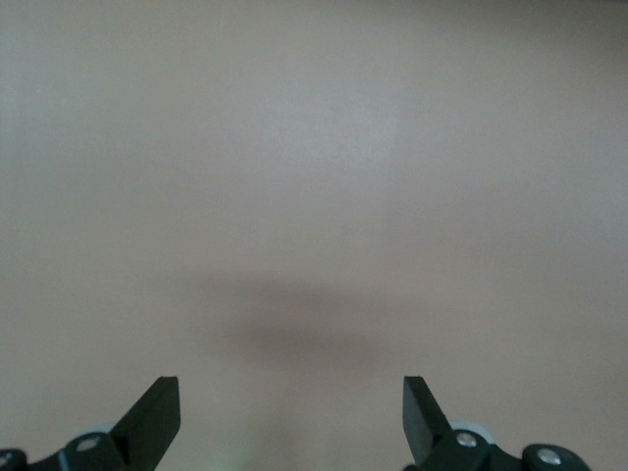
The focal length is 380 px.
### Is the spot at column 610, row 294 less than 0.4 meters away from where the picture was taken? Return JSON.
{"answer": false}

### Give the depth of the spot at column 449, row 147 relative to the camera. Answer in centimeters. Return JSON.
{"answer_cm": 59.2}

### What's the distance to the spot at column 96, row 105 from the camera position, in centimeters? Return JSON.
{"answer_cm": 60.6}

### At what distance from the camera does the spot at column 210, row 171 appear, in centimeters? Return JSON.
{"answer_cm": 61.1}

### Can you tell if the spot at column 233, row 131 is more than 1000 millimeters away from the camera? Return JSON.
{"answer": false}

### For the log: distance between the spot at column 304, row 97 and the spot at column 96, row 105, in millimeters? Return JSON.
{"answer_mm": 335}

